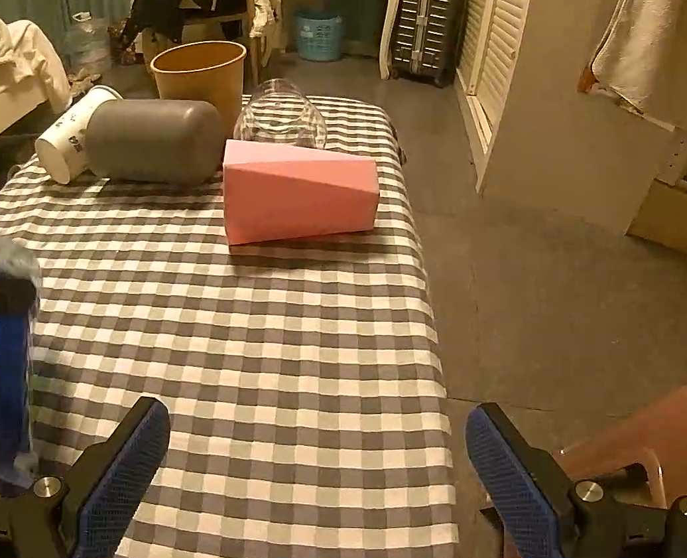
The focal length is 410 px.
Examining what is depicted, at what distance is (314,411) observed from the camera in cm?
18.9

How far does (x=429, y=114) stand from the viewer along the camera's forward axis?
5.848ft

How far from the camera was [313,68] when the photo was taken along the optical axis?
214.9 cm

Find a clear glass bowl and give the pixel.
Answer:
[280,121]

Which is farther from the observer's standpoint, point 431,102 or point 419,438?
point 431,102

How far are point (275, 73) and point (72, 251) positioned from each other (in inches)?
83.84

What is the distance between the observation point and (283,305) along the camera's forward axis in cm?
23.4

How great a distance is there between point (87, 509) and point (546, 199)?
143.6cm

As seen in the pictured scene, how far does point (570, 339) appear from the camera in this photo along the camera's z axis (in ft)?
2.986

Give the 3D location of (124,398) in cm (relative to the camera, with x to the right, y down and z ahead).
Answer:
(-11.2, 6.1, 18.1)

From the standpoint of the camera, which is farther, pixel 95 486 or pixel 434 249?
pixel 434 249

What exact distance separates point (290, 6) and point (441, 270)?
217.3cm

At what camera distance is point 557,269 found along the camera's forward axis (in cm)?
109.0

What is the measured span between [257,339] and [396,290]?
0.088 meters

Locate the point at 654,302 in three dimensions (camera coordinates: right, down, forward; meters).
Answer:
(0.999, 0.065, 1.032)

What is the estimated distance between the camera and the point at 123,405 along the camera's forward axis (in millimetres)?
179

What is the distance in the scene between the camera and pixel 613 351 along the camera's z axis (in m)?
0.891

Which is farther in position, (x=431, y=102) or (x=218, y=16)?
(x=431, y=102)
